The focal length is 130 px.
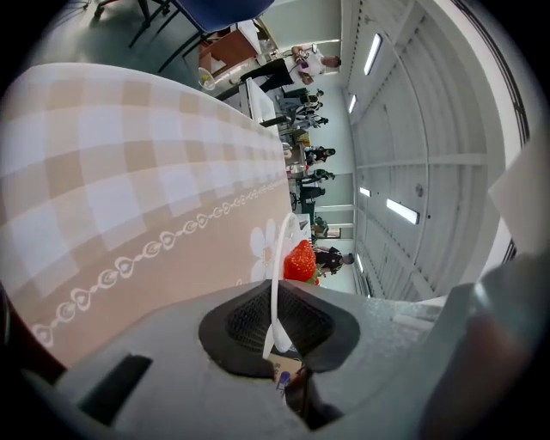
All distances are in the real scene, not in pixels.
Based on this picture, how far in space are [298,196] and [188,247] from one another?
4.97 m

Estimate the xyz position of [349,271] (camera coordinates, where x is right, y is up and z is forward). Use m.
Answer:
(3.157, -2.313, 4.880)

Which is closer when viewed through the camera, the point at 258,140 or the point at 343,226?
the point at 258,140

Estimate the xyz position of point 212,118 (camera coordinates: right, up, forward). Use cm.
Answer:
(-10.1, 15.9, 16.6)

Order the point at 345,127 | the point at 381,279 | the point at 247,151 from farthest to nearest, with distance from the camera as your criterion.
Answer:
1. the point at 345,127
2. the point at 381,279
3. the point at 247,151

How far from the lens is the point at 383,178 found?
9.763ft

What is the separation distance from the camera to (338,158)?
4839 millimetres

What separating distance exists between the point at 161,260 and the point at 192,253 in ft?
0.13

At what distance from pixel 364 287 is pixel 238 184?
5.91m

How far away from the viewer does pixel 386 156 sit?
2603 millimetres

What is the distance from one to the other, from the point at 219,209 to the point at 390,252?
432.3 centimetres

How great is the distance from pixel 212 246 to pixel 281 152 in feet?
1.40

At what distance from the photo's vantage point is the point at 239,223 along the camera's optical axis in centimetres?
23.4

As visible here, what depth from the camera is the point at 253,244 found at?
0.28 metres

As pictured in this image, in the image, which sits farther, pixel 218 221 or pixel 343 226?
pixel 343 226

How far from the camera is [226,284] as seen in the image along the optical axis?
0.19m

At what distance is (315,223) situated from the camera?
236.45 inches

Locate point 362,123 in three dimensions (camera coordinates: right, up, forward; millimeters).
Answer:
(3031, 3290, 3439)

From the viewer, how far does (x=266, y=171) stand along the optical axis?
0.35 m

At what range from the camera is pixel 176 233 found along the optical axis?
0.12 metres

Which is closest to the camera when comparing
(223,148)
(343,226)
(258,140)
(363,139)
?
(223,148)

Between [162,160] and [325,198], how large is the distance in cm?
606.5

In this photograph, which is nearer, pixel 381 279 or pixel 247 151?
pixel 247 151
